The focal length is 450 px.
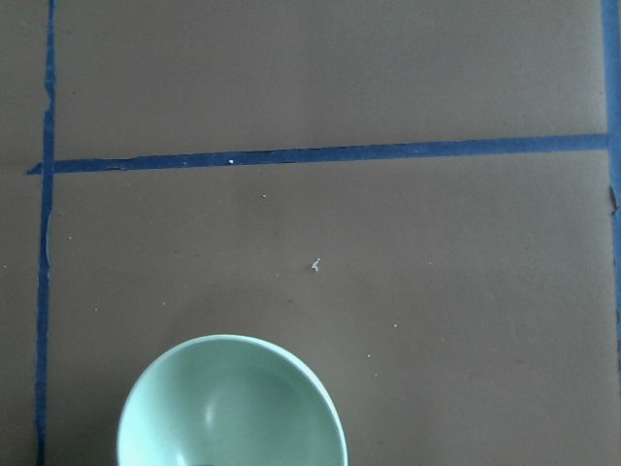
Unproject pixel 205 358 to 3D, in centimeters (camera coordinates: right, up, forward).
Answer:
(-6.7, -8.0, 28.4)

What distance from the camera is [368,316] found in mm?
301

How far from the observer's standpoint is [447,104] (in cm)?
30.0

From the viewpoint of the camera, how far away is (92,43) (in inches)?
13.61

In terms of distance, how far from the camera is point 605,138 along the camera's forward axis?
282 millimetres

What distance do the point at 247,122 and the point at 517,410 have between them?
0.861ft

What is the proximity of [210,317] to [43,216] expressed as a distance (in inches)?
6.11

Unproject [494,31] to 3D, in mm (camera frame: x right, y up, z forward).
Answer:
(121, 133, 297)

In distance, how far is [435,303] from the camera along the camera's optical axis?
0.966ft

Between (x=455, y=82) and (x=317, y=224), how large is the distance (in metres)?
0.13

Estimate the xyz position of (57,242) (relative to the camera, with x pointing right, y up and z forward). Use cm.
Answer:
(-19.4, -0.8, 34.2)

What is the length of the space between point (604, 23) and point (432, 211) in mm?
162

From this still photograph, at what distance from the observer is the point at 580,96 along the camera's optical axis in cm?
28.6

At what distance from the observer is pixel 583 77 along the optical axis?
0.29 metres

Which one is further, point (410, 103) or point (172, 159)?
point (172, 159)

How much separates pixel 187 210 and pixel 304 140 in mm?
98

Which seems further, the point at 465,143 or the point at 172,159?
the point at 172,159

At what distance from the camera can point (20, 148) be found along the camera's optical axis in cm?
35.1

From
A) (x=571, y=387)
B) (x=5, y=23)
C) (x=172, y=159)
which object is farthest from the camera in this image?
(x=5, y=23)

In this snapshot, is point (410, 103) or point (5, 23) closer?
point (410, 103)

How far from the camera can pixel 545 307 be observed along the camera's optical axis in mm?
283

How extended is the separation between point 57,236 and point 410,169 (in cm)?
26.7

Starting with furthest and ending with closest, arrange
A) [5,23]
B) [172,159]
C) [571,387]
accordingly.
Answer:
[5,23] > [172,159] > [571,387]
